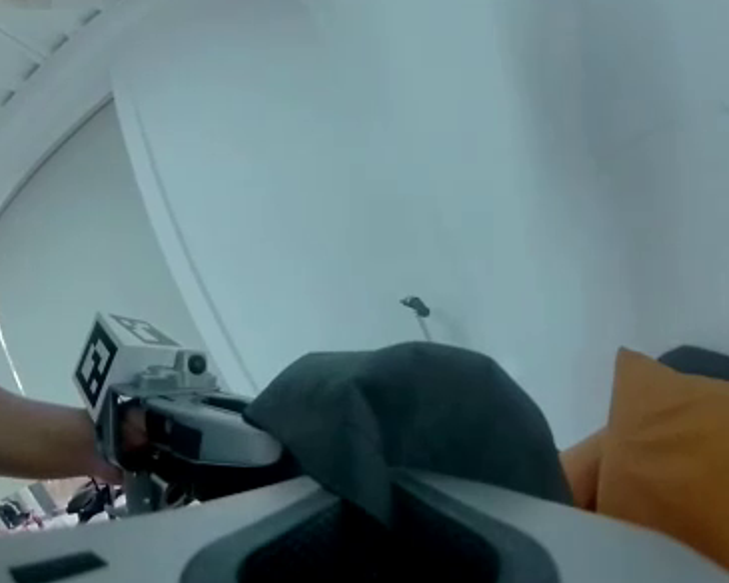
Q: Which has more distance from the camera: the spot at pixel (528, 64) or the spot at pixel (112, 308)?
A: spot at pixel (112, 308)
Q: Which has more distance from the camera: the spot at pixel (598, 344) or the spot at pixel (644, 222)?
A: spot at pixel (598, 344)
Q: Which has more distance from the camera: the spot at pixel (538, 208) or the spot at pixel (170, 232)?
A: spot at pixel (170, 232)
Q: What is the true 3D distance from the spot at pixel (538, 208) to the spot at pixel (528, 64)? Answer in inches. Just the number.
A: 14.7
